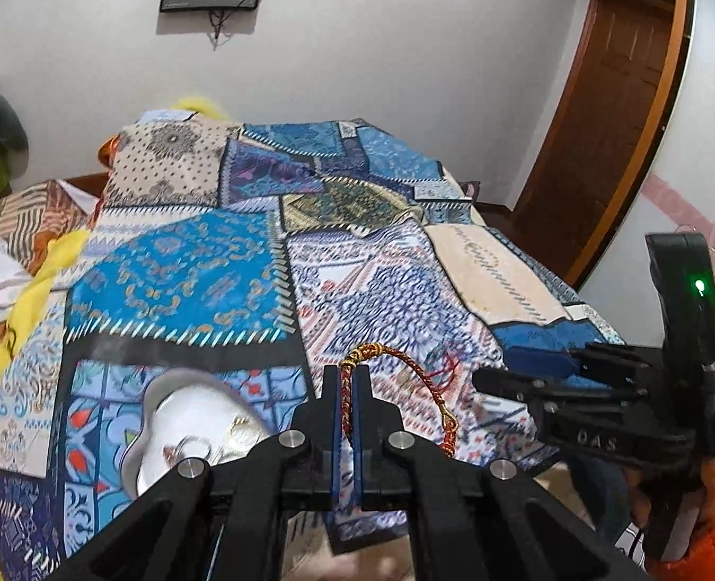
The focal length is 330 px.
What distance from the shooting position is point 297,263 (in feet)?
1.095

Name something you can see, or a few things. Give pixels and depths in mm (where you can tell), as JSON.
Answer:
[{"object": "red-and-gold braided cord bracelet", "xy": [420, 376]}, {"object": "patchwork bedspread", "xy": [178, 270], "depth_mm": 291}, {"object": "box", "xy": [189, 429], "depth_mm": 169}]

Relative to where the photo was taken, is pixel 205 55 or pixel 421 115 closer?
pixel 205 55

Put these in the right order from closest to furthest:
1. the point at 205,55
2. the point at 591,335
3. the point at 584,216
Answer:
the point at 591,335 → the point at 205,55 → the point at 584,216

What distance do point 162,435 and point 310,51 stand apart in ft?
4.903

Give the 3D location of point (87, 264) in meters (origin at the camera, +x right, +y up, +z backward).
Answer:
(-0.381, 0.039, -0.344)

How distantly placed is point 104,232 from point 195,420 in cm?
42.8

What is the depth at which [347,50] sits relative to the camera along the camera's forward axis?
1.174 m

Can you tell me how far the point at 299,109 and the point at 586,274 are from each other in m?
1.461

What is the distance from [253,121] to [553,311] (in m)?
1.421

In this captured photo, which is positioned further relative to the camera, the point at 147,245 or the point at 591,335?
the point at 591,335

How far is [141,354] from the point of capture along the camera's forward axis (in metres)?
0.212

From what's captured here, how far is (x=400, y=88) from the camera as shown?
54.64 inches

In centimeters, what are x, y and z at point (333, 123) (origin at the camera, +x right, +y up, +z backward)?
(-6.3, 45.8, -81.2)

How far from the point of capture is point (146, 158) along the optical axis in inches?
18.36

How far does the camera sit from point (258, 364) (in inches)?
9.61

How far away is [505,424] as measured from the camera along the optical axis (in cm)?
19.2

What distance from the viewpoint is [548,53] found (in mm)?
1391
